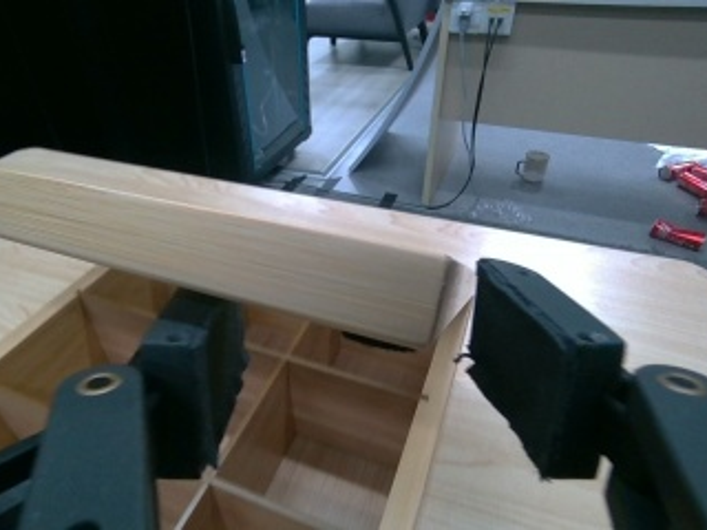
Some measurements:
- distant one of the surface at (551, 226), the surface at (524, 60): surface at (551, 226)
- distant one of the surface at (650, 155), the surface at (458, 111): surface at (650, 155)
- distant one of the surface at (593, 294), the surface at (100, 319): surface at (593, 294)
- distance between the surface at (524, 60) and the surface at (458, 111) (m): 0.23
- d(the surface at (650, 155), the surface at (71, 290)) (m): 2.36
- the surface at (71, 290) z distance from camera (m): 0.27
